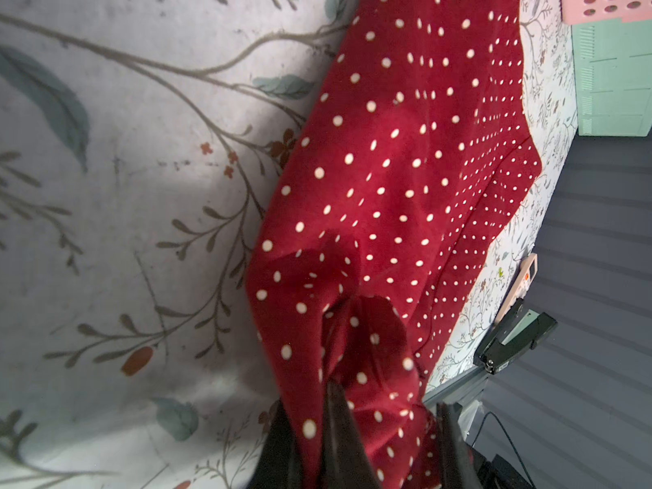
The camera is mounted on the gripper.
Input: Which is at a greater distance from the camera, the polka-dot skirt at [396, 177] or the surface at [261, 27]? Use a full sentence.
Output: In terms of distance to the camera, between the polka-dot skirt at [396, 177] and the surface at [261, 27] the larger belongs to the polka-dot skirt at [396, 177].
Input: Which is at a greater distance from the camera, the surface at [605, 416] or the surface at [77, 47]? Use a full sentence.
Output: In terms of distance to the camera, between the surface at [605, 416] and the surface at [77, 47] the larger belongs to the surface at [605, 416].
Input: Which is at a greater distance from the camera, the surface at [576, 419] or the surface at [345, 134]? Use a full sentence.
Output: In terms of distance to the camera, between the surface at [576, 419] and the surface at [345, 134] the larger belongs to the surface at [576, 419].
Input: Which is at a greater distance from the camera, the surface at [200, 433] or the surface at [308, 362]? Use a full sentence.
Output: In terms of distance to the camera, between the surface at [200, 433] and the surface at [308, 362] the larger belongs to the surface at [200, 433].
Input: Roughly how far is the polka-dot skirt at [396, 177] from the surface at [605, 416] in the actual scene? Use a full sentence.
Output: The estimated distance from the surface at [605, 416] to the polka-dot skirt at [396, 177] is 65.9cm.
